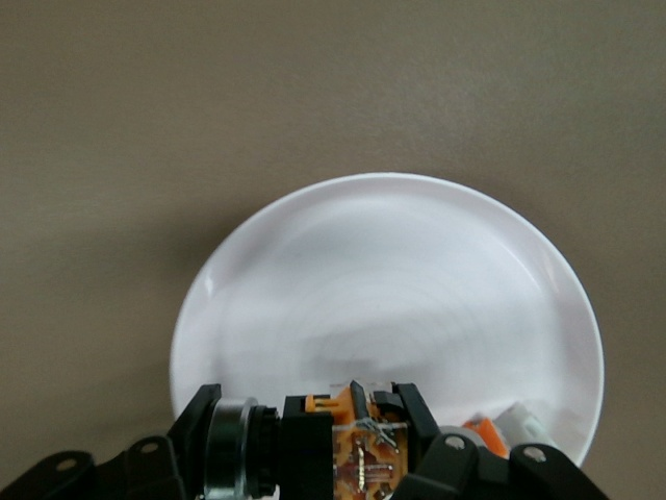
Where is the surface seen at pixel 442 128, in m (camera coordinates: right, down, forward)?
(0.046, -0.053, 0.172)

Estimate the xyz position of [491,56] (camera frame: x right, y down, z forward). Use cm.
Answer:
(6.5, -8.1, 16.6)

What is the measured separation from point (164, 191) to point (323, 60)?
90 mm

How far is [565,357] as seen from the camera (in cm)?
18.1

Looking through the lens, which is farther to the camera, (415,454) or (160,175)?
(160,175)

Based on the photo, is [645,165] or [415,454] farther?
[645,165]

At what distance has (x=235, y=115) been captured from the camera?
17.4 centimetres

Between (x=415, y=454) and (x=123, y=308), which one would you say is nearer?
(x=415, y=454)

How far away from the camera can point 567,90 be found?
0.167 m

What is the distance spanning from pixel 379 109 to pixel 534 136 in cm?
6.7

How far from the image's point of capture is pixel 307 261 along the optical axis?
18.2 centimetres

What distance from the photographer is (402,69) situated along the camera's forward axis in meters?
0.168

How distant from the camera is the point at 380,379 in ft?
0.627

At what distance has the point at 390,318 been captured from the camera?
0.611 feet

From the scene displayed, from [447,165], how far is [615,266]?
0.291 feet

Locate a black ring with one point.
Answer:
(229, 450)

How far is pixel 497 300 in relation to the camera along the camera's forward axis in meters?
0.182

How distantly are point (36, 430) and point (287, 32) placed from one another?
22.8 cm
